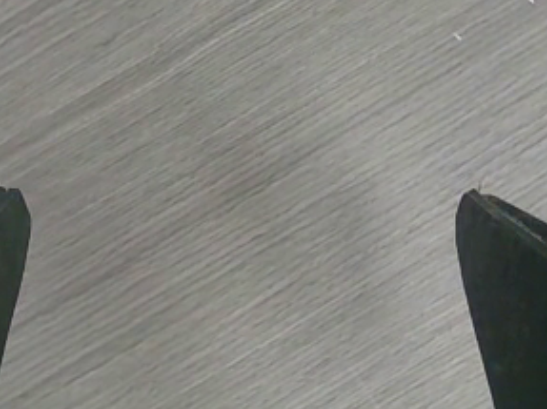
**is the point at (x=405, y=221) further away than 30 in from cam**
No.

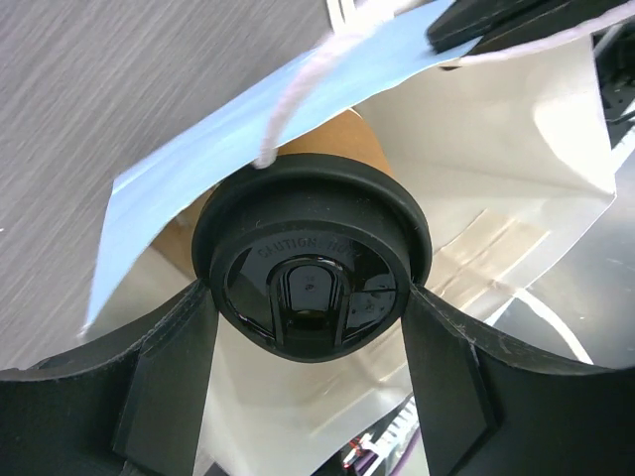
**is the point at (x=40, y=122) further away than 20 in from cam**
No.

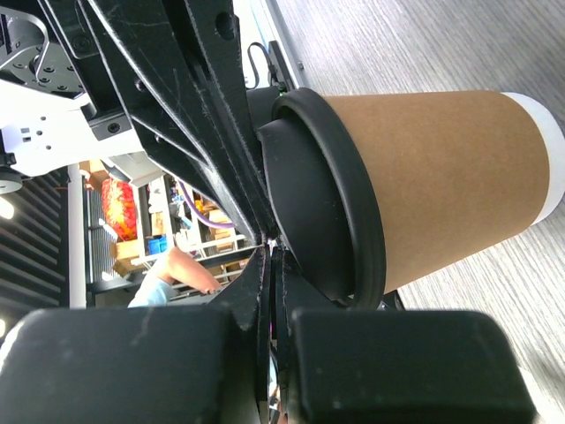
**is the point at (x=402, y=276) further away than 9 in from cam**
No.

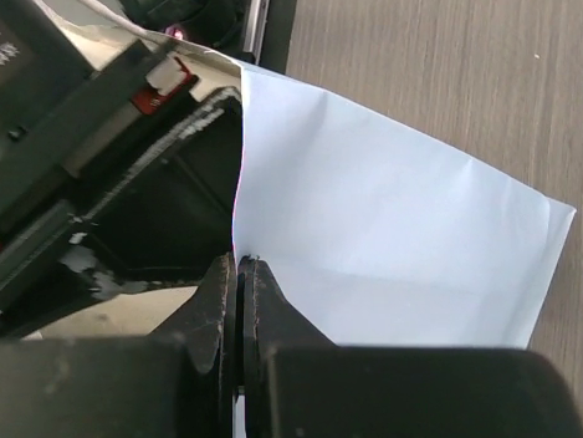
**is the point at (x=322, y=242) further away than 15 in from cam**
No.

